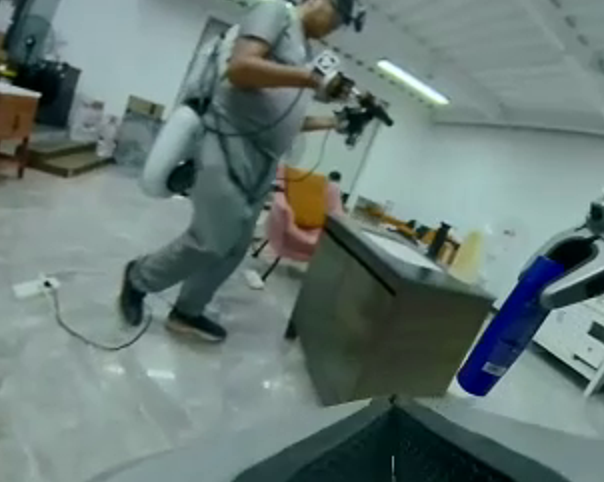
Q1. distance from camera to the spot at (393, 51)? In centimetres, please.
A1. Close to 365.8 cm.

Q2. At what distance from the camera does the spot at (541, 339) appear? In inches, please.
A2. Close to 91.5 in.

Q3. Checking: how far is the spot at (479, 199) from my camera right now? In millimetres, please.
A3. The camera is 4033 mm from the spot at (479, 199).

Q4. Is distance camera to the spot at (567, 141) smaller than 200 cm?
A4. no

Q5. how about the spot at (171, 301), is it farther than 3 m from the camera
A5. no

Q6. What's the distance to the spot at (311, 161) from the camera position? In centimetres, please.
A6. Maybe 505.4 cm.

